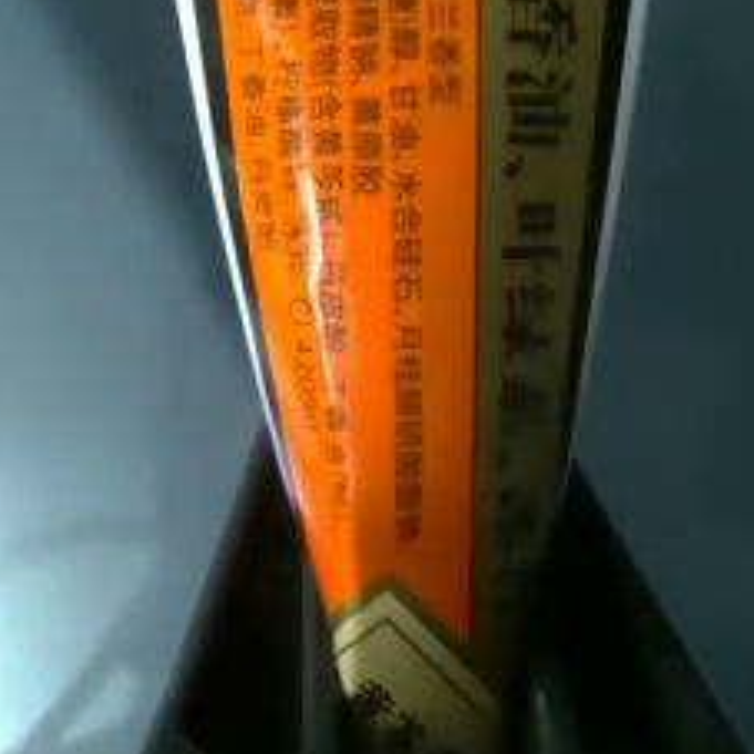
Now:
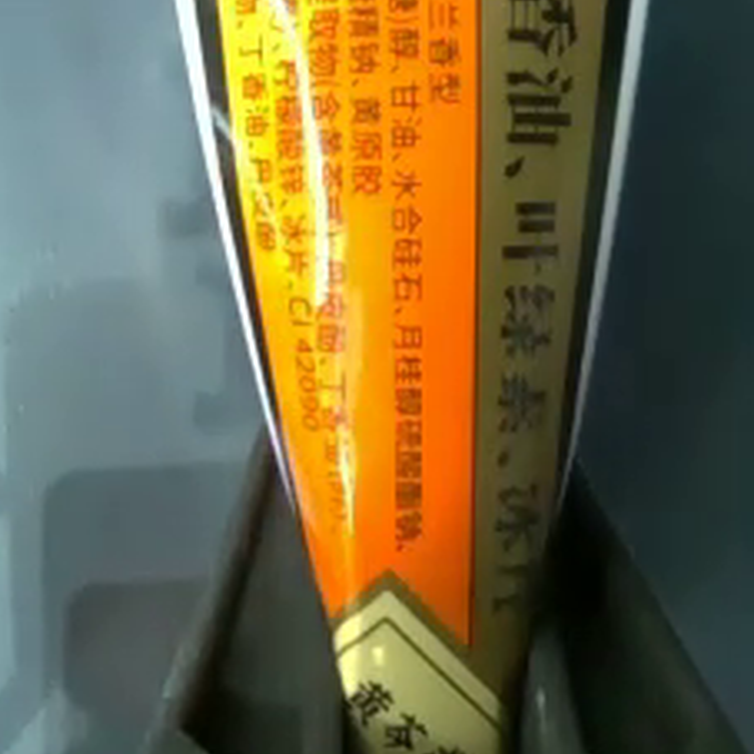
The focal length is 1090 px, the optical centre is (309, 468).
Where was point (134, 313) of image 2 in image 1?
out of view
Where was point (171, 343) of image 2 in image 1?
out of view
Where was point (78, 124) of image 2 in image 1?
out of view
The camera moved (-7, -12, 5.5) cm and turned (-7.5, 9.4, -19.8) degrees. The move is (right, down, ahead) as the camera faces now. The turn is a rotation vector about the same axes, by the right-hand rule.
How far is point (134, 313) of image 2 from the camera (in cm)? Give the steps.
Same point in image 1: out of view, so can't triangulate
Depth by eye ~ 15.3 cm
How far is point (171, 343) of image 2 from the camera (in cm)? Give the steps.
Same point in image 1: out of view, so can't triangulate
Depth by eye ~ 15.5 cm
